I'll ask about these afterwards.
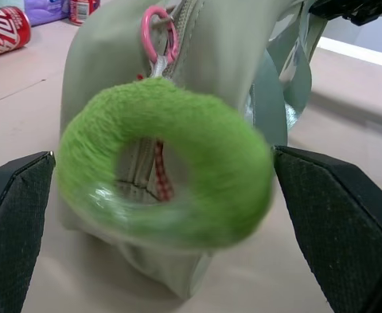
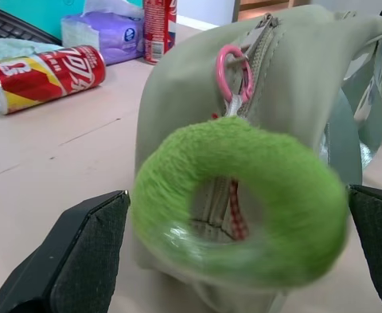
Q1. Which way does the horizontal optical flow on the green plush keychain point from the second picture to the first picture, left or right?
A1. left

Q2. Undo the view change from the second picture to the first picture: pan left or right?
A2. left

